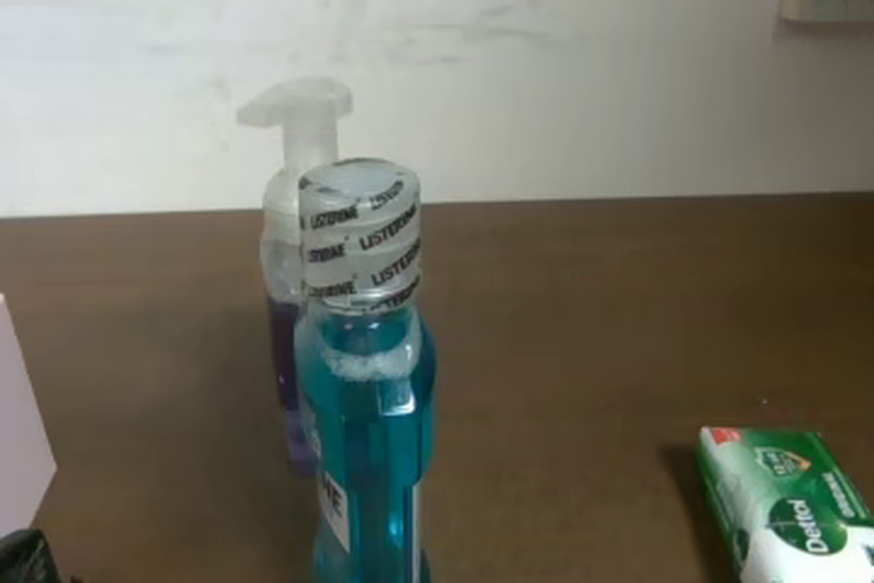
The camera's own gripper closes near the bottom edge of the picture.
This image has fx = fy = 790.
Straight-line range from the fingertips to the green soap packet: 0.243 meters.
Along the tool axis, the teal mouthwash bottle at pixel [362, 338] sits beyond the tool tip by 0.108 meters.
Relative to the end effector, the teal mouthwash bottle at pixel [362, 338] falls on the left.
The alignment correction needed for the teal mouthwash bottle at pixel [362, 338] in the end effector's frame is 0.019 meters to the left and 0.027 meters down.
